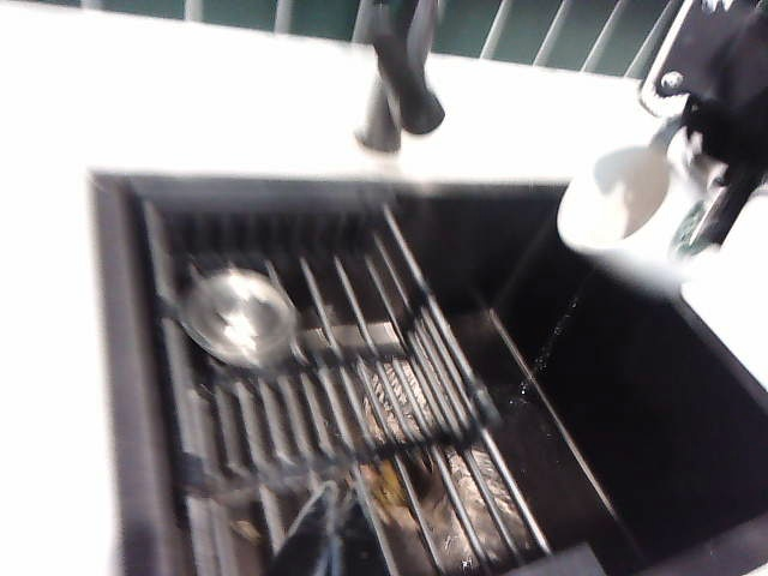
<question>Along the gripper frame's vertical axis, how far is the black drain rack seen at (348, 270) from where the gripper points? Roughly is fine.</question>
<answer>down 15 cm</answer>
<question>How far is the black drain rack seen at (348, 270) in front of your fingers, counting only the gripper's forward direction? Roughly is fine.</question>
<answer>39 cm</answer>
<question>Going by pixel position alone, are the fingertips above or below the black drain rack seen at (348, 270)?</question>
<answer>below</answer>
